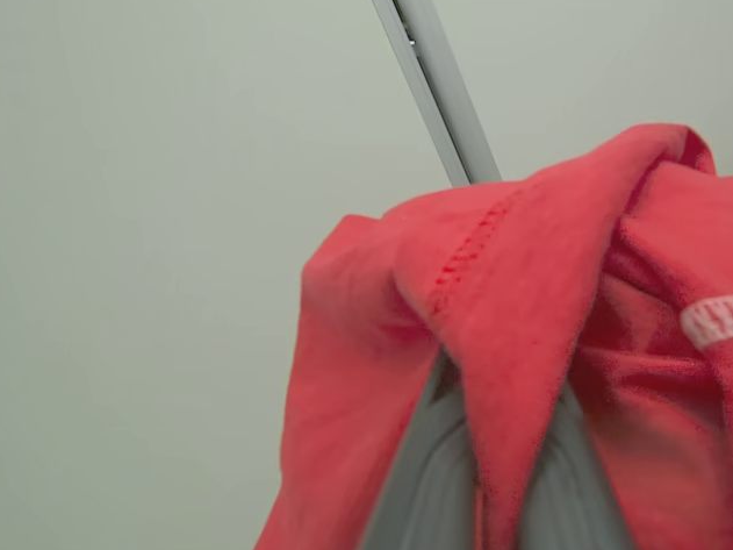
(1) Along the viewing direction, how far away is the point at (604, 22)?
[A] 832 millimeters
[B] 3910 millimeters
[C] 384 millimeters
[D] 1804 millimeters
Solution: A
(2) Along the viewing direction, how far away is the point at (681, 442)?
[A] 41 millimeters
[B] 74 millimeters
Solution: B
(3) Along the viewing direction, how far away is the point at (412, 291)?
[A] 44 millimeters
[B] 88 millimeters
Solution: B
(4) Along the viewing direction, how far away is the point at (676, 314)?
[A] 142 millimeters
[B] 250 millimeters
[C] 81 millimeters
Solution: C
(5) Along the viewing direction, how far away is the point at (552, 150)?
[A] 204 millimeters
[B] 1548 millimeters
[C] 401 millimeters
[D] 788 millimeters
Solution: D
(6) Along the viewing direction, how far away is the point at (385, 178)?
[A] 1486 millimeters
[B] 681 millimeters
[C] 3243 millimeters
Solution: B
